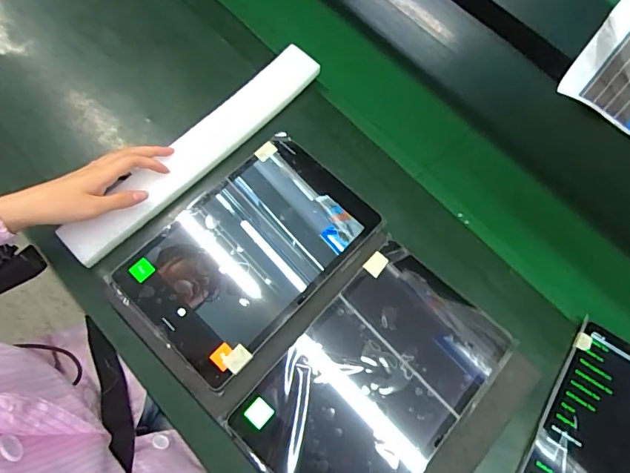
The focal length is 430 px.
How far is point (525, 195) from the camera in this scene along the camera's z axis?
57.7cm

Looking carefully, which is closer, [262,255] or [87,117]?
[262,255]

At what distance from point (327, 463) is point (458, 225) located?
313 millimetres

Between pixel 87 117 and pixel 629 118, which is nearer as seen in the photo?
pixel 629 118

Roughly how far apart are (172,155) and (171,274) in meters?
0.150

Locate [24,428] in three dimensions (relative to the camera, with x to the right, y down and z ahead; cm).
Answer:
(-18.3, 12.1, 27.4)

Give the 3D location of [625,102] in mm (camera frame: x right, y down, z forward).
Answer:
(201, -86, 281)

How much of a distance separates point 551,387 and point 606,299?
13.3 cm

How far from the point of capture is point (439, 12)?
2.315ft

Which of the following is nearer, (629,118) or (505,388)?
(629,118)

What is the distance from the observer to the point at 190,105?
561 mm

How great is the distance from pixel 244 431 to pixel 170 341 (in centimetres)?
11.3

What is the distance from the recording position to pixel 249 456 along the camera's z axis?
16.55 inches

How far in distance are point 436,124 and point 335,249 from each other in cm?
25.5

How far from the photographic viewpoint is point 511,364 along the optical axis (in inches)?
17.99

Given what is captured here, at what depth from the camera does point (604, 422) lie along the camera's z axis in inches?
18.45

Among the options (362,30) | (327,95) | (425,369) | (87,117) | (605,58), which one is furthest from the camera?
(362,30)

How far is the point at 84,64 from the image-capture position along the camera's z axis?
0.563m

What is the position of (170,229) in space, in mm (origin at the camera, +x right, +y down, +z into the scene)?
(-159, -8, 480)

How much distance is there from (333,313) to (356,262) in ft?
0.209

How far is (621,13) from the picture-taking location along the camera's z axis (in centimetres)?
25.9

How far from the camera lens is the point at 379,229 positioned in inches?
19.75

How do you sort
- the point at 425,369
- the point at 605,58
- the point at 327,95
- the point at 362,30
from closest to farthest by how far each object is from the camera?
the point at 605,58 < the point at 425,369 < the point at 327,95 < the point at 362,30
